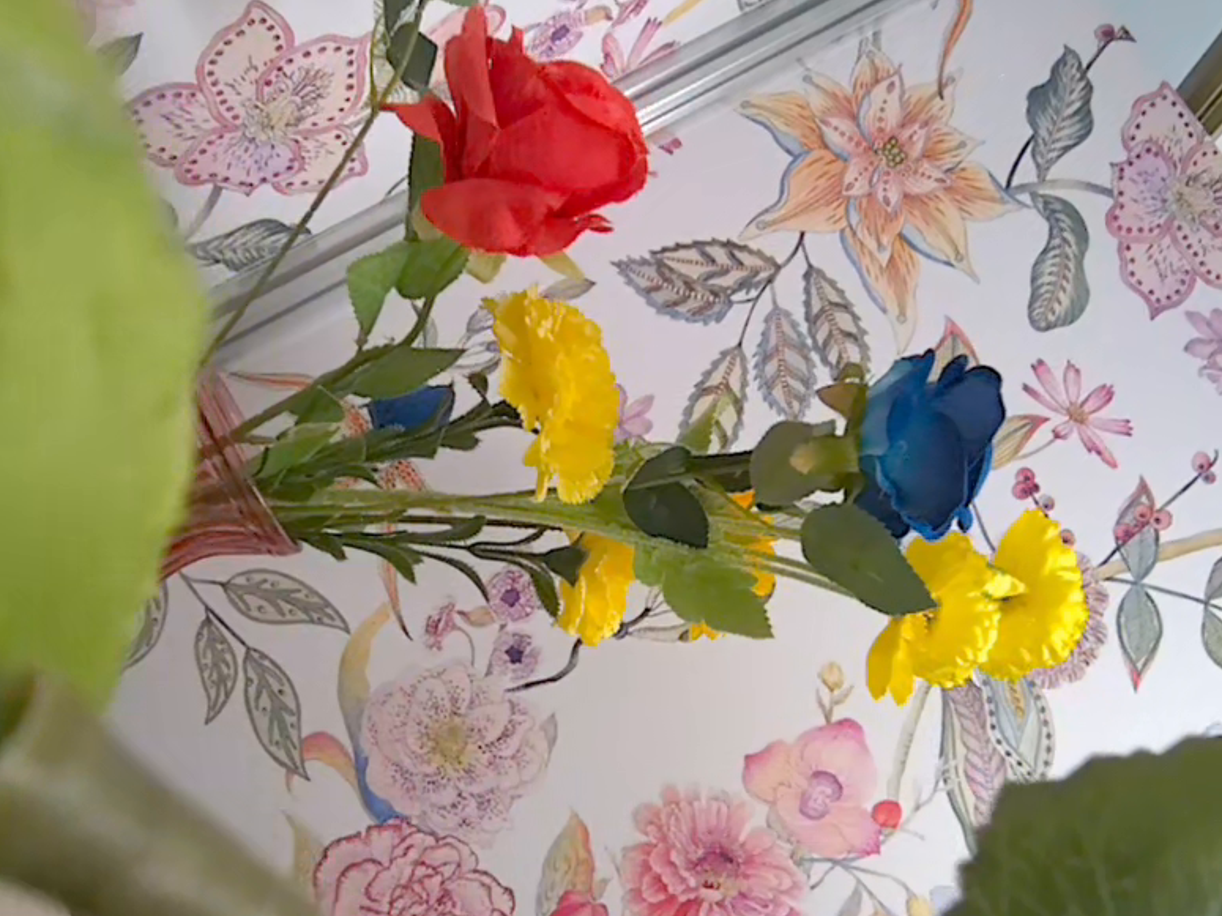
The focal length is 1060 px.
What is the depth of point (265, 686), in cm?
71.1
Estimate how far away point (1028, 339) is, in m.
0.779
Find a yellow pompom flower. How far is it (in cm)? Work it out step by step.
Location: (1047, 609)
Opposite edges: (1030, 674), (1050, 518)
Span in pixels = √((1050 − 1030)² + (674 − 518)²) = 157 px
Physical span ≈ 6.7 cm
Distance from the camera = focal length × physical span / span in pixels = 1060 × 6.7 / 157 = 45.2 cm
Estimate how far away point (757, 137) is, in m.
0.820
